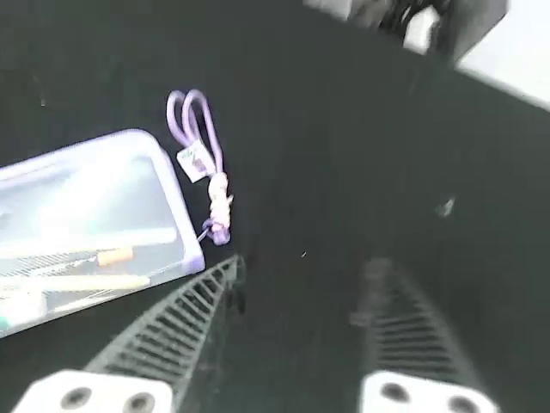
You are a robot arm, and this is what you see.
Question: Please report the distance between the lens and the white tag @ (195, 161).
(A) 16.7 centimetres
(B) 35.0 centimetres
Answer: (B) 35.0 centimetres

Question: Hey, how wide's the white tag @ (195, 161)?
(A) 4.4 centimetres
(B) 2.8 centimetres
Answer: (B) 2.8 centimetres

